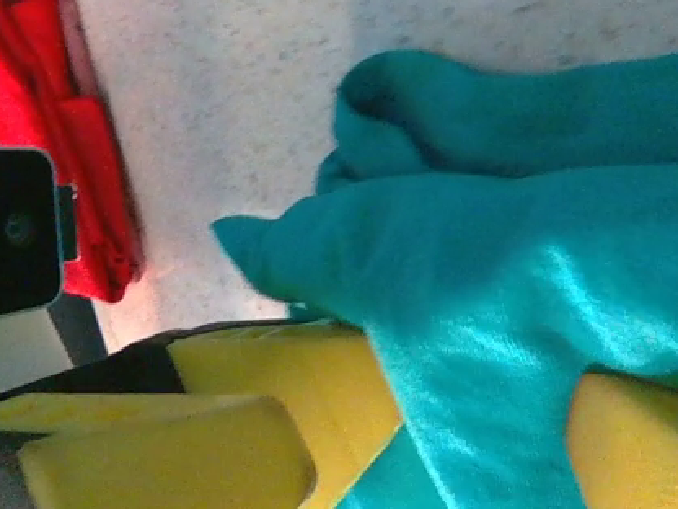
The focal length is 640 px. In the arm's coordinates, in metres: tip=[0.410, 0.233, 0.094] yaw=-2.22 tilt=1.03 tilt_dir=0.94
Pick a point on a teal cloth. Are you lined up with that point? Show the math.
Teal cloth: pixel (522, 232)
Where the gripper would land, going straight down: (271, 410)
Offset right in the picture ≈ 0.004 m
Offset up in the picture ≈ 0.018 m
Picture right, in the arm's axes = (cos(yaw), sin(yaw)) = (cos(-2.22), sin(-2.22)) = (-0.605, -0.797)
Picture up, in the arm's axes = (-sin(yaw), cos(yaw)) = (0.797, -0.605)
Move = offset right × picture right + offset up × picture up = 0.004 × (-0.605, -0.797) + 0.018 × (0.797, -0.605) = (0.012, -0.014) m
Target = tip + move = (0.410, 0.233) + (0.012, -0.014) = (0.422, 0.219) m
Length of the move = √(0.012² + (-0.014)²) = 0.018 m
Lined up (within 0.02 m)? 0.018 < 0.02, so yes
